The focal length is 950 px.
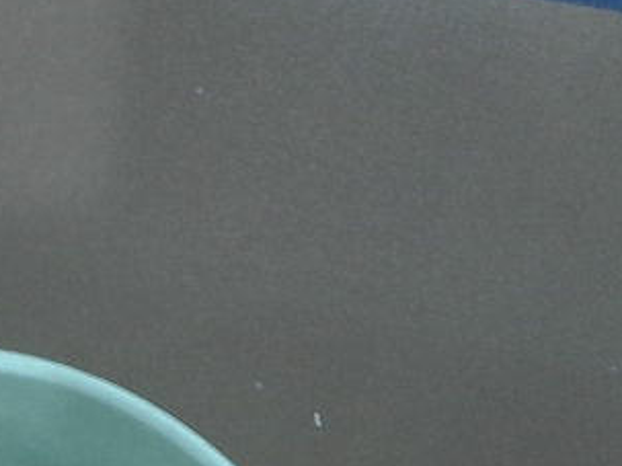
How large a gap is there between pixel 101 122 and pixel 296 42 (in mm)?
45

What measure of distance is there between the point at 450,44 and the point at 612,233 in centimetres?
5.1

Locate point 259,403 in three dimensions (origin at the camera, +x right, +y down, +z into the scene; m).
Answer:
(-0.011, 0.035, 0.194)

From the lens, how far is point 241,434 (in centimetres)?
19.3

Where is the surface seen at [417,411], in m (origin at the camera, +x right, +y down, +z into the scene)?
(0.021, 0.036, 0.195)

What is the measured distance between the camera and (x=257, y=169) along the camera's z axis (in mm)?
198

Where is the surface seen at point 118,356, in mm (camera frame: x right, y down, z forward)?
(-40, 25, 193)

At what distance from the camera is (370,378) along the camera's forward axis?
0.195m

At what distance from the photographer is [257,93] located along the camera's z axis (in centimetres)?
20.0

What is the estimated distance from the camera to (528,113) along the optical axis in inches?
7.96

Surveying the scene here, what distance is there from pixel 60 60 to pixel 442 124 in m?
0.082

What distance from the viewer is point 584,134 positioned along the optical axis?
0.664ft

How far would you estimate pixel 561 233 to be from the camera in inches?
7.88

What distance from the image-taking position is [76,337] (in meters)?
0.193

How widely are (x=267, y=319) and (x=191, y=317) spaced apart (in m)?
0.016

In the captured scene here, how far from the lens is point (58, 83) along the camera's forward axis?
198mm

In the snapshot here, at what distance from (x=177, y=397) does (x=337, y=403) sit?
33mm
